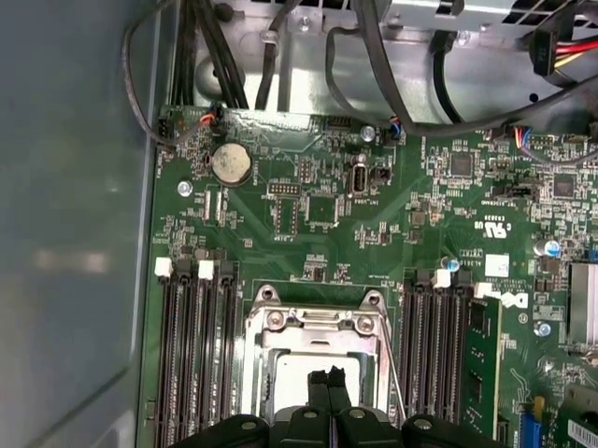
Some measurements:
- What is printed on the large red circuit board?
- The large circuit board is green rather than red, and it bears small white markings.
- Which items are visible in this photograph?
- The photograph shows a circuit board with a processor socket, memory slots, a coin battery and connectors, along with cables, a metal chassis and a black gripper.
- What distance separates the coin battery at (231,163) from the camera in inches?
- 7.4 inches
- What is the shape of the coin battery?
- Round and flat, like a disc.
